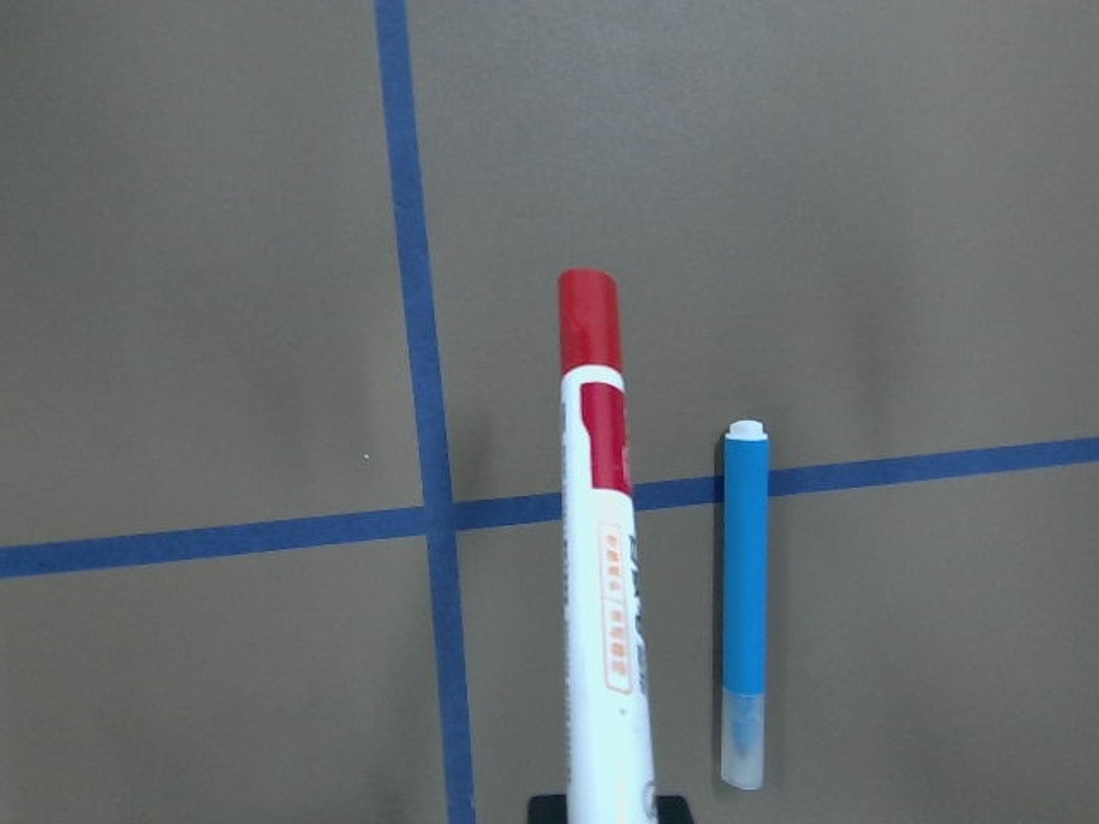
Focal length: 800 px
<question>What's your best estimate of how long the blue pen is in cm? No need to be exact.</question>
<answer>13</answer>
<question>How far away does the blue pen sit from the point where this was shot in cm? No need to be exact.</question>
<answer>28</answer>
<question>how far away is the blue pen at (746, 442) from the red cap at (586, 290)
I need it in cm. No need to be exact.</question>
<answer>12</answer>
